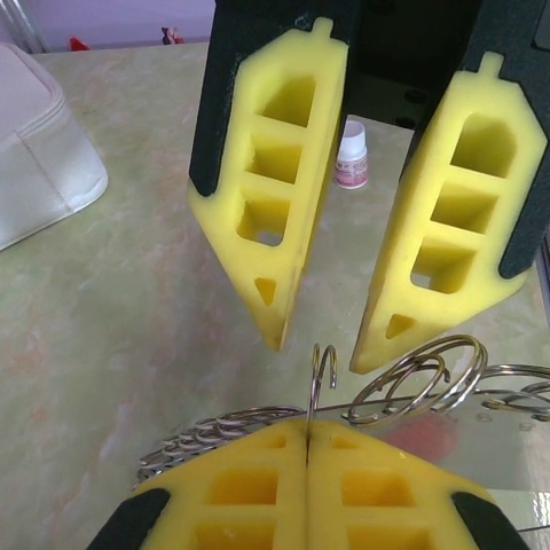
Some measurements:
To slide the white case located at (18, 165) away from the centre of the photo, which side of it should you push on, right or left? Right
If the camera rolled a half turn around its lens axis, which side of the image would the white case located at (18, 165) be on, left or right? Right
